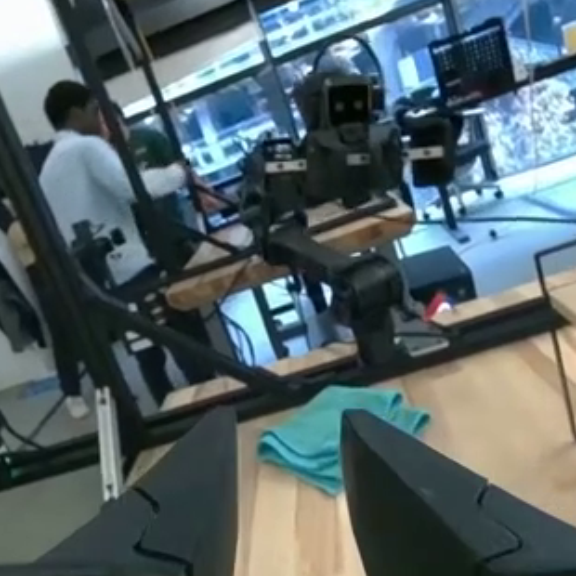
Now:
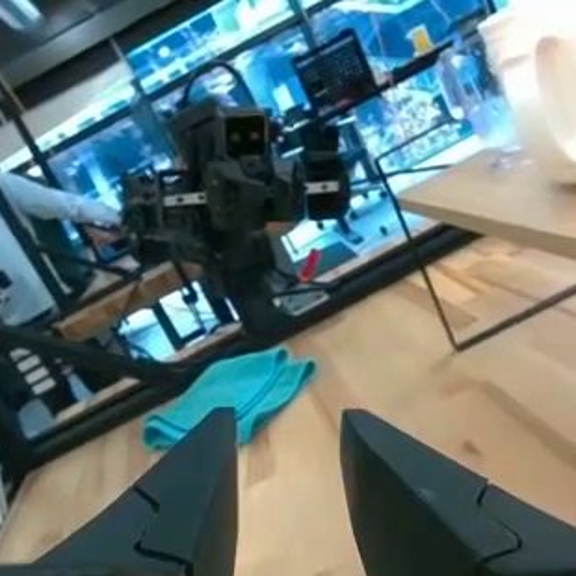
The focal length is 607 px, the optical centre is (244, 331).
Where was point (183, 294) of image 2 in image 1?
[287, 282]
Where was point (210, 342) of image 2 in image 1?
[323, 361]
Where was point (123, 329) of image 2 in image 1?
[224, 306]
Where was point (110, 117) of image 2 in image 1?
[235, 76]
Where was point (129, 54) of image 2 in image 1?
[261, 14]
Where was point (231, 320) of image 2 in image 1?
[347, 344]
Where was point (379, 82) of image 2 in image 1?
[518, 78]
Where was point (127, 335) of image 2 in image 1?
[227, 311]
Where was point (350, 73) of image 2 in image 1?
[488, 65]
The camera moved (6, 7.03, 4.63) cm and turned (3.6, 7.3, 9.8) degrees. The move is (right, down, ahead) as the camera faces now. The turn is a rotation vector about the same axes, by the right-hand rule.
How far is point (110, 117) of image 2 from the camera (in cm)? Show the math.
Same point in image 1: (235, 76)
Lens distortion: small
With the camera's turn undone = (235, 76) rotated by (-3.6, -7.3, -9.8) degrees = (119, 128)
Disparity in y = 128 - 117 = 11 px
Pixels from centre = 128 - 331 = -203 px
Depth = (focal length × move down - pixels from centre × move ahead) / disparity = (607 × 7.03 - (-203) × 4.63) / 11 = (4267.21 - (-939.89)) / 11 = 5207.1 / 11 = 473.4 cm
